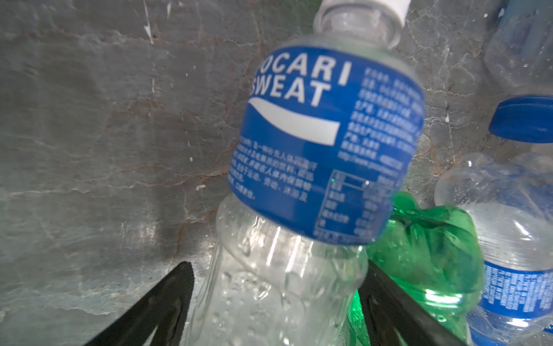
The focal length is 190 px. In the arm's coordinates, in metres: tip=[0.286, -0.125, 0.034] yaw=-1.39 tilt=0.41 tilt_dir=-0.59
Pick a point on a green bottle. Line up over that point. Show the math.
Green bottle: at (425, 251)
Going straight down, the gripper lands at: (262, 244)
Gap right in the image ≈ 0.065 m
Gap up in the image ≈ 0.014 m, ignoring height (the point only appears below the landing spot because of the viewpoint)
Image right, in the arm's axes = (cos(yaw), sin(yaw)) = (cos(-1.39), sin(-1.39)) = (0.180, -0.984)
Image up, in the arm's axes = (-sin(yaw), cos(yaw)) = (0.984, 0.180)
Move = gap right × image right + gap up × image up = 0.065 × (0.180, -0.984) + 0.014 × (0.984, 0.180) = (0.025, -0.061) m
New position = tip + move = (0.286, -0.125) + (0.025, -0.061) = (0.311, -0.186) m
Distance to move = √(0.025² + (-0.061)²) = 0.066 m
Lined up already (within 0.02 m)? 0.066 ≥ 0.02, so no
